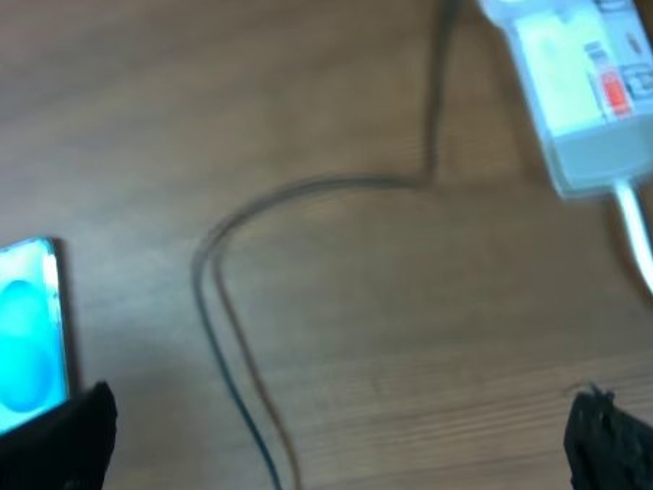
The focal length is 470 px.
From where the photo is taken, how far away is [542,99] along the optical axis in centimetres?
25.7

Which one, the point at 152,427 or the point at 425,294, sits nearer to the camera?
the point at 425,294

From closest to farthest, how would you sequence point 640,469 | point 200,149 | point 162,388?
point 640,469 < point 162,388 < point 200,149

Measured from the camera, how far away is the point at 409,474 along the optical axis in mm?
266

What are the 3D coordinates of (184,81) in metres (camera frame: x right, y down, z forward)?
(-0.105, -0.121, 0.348)

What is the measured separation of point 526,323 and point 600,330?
3.9 centimetres

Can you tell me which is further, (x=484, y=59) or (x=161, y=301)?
(x=161, y=301)

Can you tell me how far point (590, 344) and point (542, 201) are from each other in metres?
0.084

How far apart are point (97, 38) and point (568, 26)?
344mm

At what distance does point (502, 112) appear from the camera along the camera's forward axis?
285 millimetres

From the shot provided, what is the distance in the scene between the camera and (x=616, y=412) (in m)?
0.080

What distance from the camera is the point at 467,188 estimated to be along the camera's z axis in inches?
11.14

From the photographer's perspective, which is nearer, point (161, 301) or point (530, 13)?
point (530, 13)

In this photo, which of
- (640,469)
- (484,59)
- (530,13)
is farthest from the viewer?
(484,59)

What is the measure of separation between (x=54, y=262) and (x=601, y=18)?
39.2 cm

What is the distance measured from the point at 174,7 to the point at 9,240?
220 millimetres

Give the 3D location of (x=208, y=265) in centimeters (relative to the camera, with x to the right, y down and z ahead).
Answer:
(-7.9, 1.4, 31.9)

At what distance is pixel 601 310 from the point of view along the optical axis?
253mm

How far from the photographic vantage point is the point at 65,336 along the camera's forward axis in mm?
339

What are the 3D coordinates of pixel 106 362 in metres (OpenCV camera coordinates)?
(-0.152, 0.081, 0.327)

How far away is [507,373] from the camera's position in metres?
0.261

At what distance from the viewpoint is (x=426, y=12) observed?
1.012 feet

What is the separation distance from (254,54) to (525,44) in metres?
0.182
